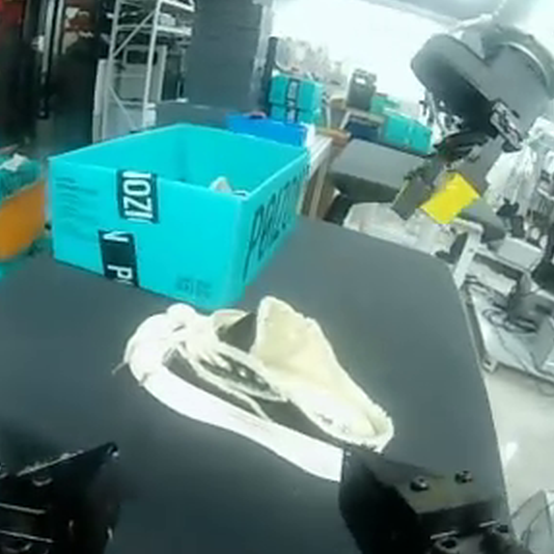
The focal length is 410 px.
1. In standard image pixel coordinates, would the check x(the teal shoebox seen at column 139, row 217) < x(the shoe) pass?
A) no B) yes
B
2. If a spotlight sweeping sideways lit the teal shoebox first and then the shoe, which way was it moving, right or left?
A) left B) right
B
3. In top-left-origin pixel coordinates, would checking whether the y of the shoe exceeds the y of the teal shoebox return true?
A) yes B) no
A
